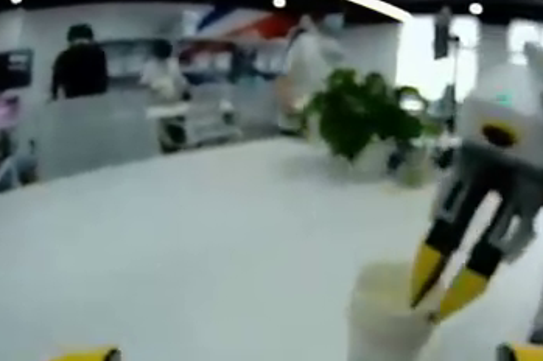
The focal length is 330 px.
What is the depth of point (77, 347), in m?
0.29
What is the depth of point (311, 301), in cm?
41.7
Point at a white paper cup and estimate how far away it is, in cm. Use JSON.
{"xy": [388, 332], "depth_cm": 22.7}
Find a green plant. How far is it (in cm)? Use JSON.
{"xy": [357, 111], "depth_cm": 80.3}
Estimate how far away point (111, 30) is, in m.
3.88
